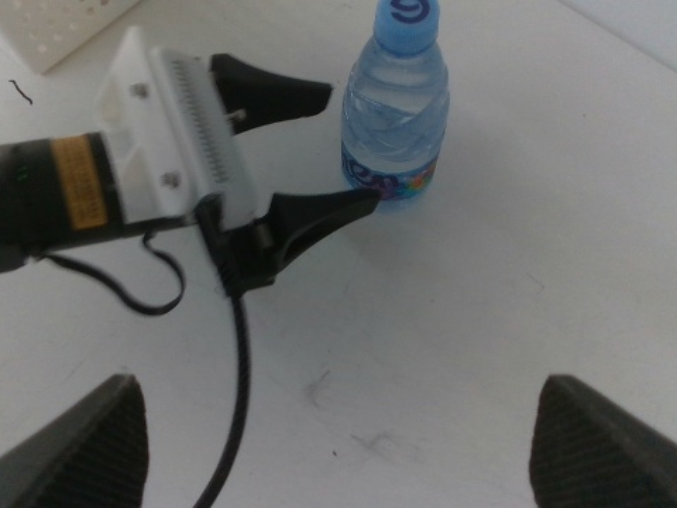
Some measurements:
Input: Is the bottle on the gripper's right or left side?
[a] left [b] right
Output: [b] right
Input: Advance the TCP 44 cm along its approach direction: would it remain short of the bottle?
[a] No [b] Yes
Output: [a] No
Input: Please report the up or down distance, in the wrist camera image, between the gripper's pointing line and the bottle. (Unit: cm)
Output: up by 1.8 cm
